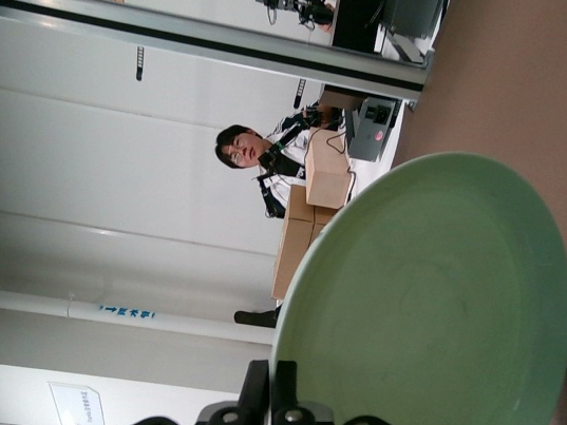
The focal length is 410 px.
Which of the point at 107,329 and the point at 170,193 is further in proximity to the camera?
the point at 107,329

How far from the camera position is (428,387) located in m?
0.193

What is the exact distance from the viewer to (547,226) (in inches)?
7.44

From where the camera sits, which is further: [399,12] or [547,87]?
[399,12]

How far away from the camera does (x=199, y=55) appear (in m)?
0.491

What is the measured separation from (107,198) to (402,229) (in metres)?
2.760

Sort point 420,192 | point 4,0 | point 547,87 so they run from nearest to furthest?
point 420,192 → point 547,87 → point 4,0

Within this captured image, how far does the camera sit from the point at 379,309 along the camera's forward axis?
180mm

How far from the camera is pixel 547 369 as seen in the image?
0.202 metres

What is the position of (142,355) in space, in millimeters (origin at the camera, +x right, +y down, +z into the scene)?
(-988, 1005, 2841)

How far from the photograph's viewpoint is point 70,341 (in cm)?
285.5

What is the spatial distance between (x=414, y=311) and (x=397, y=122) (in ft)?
1.716

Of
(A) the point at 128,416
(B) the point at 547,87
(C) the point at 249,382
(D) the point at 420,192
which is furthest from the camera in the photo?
(A) the point at 128,416

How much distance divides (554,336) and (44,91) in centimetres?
269.9

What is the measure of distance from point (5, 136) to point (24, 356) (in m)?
1.438

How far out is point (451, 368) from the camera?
196mm

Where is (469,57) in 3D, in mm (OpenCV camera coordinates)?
(186, -155, 407)

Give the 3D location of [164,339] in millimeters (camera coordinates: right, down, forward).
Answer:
(-869, 925, 2968)

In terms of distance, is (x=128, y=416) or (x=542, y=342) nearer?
(x=542, y=342)

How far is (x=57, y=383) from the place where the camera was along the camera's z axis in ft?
8.991

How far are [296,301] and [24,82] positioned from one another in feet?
8.890

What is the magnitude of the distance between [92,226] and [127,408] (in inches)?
51.16

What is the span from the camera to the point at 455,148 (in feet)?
1.337
